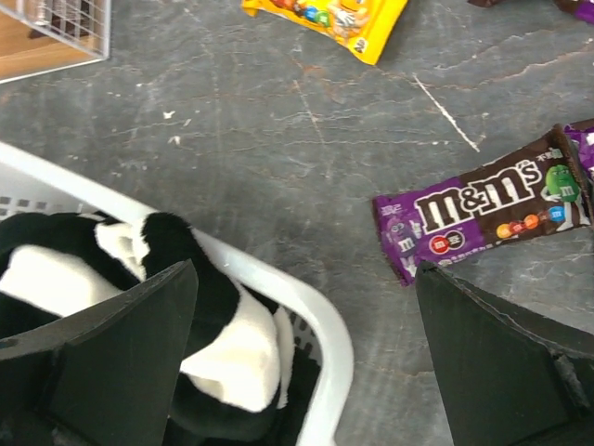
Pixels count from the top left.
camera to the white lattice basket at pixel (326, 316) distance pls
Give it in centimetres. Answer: Approx. 18.1 centimetres
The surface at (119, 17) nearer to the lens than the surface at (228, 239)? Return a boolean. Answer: False
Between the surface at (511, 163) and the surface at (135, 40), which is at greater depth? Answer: The surface at (135, 40)
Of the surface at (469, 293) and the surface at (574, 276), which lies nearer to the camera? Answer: The surface at (469, 293)
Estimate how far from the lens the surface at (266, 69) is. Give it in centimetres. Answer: Approx. 31.6 centimetres
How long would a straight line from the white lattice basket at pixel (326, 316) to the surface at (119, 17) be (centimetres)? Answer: Approx. 35.9 centimetres
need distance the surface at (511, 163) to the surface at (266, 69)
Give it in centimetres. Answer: Approx. 19.3 centimetres
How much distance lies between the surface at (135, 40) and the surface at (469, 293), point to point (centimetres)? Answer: Approx. 38.1 centimetres
